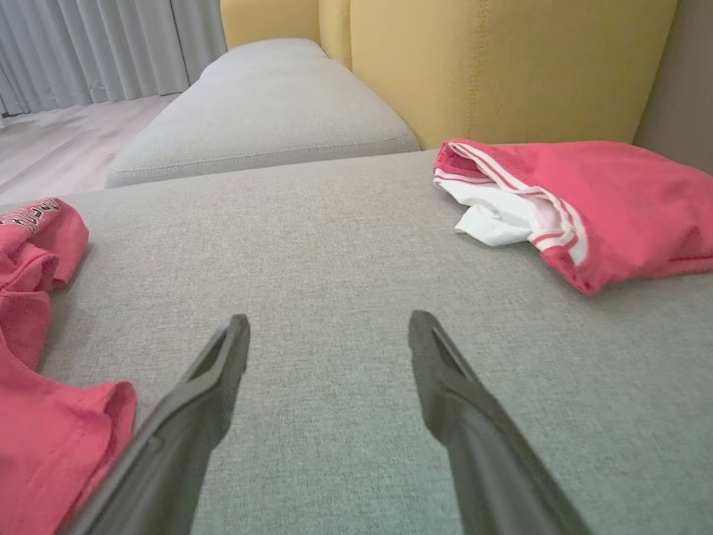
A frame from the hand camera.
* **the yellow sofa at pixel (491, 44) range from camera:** 58.0 centimeters
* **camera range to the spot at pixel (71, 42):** 320.2 centimeters
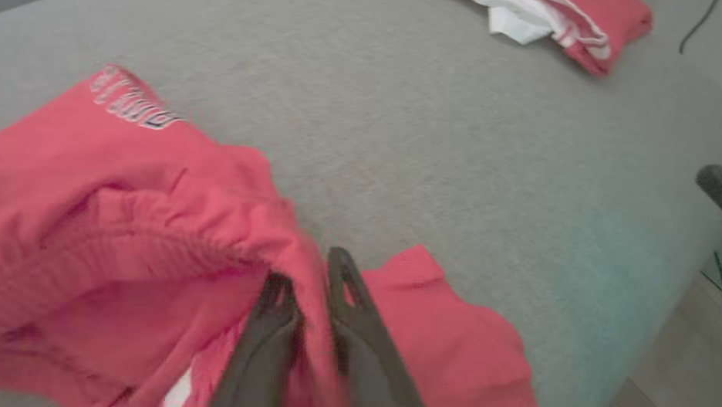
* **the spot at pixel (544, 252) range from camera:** 24.5 centimeters
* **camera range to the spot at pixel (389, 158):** 24.4 centimeters
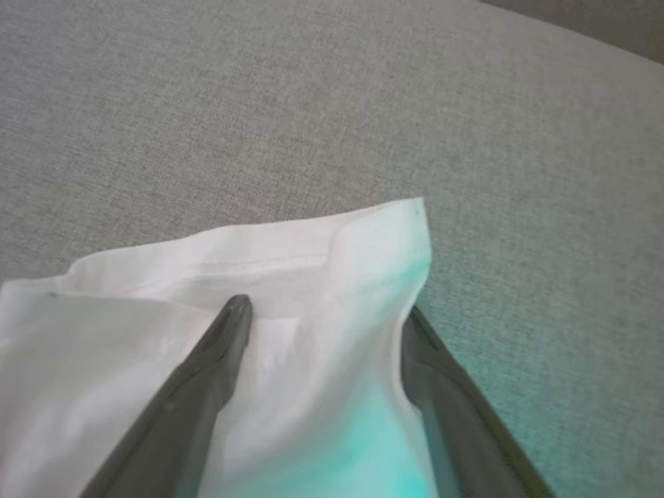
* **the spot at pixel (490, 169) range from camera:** 13.0 centimeters
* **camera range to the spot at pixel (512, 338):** 11.0 centimeters
